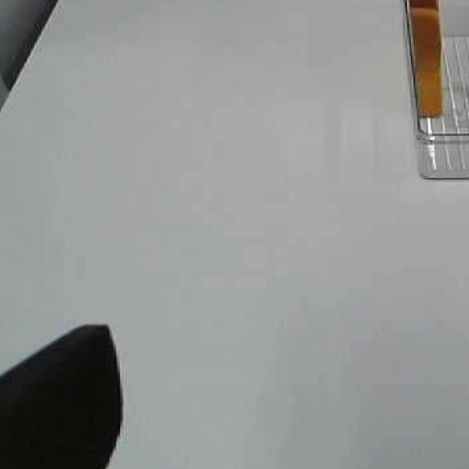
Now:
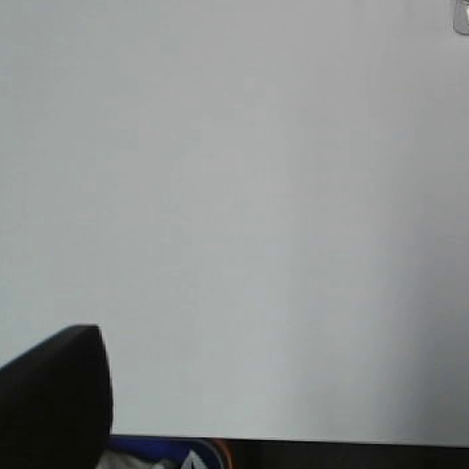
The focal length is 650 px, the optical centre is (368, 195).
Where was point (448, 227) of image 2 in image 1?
[426, 346]
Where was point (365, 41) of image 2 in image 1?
[338, 186]
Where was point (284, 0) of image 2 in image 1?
[265, 156]
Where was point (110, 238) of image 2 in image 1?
hidden
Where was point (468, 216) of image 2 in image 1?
[445, 334]
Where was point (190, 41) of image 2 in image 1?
[175, 190]
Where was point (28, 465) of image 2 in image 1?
on the gripper
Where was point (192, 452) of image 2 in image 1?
out of view
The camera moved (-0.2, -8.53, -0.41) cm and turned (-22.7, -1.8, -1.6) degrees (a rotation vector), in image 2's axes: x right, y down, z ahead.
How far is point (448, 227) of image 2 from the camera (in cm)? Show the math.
In image 1: (426, 346)
Lens distortion: small
Without the rotation = (426, 346) rotated by (22.7, 1.8, 1.6) degrees = (445, 87)
Shift in y = 87 - 227 = -140 px
Pixels from centre = 87 - 195 = -108 px
Depth = (focal length · move down - pixels from centre · move ahead) / shift = (650 · (-8.53) - (-108) · (-0.41)) / (-140) = (-5544.5 - 44.28) / (-140) = -5588.78 / (-140) = 39.9 cm
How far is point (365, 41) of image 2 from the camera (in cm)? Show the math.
In image 1: (338, 186)
Lens distortion: small
Without the rotation = (338, 186) rotated by (22.7, 1.8, 1.6) degrees = (361, -88)
Shift in y = -88 - 41 = -129 px
Pixels from centre = -88 - 195 = -283 px
Depth = (focal length · move down - pixels from centre · move ahead) / shift = (650 · (-8.53) - (-283) · (-0.41)) / (-129) = (-5544.5 - 116.03) / (-129) = -5660.53 / (-129) = 43.9 cm
